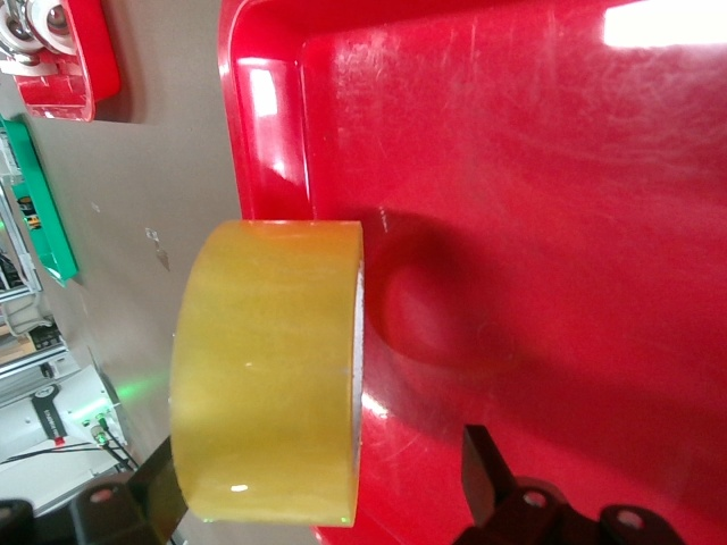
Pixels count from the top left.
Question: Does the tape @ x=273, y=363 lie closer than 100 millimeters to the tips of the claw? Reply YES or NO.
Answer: YES

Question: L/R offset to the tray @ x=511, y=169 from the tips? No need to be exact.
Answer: 0.06 meters to the right

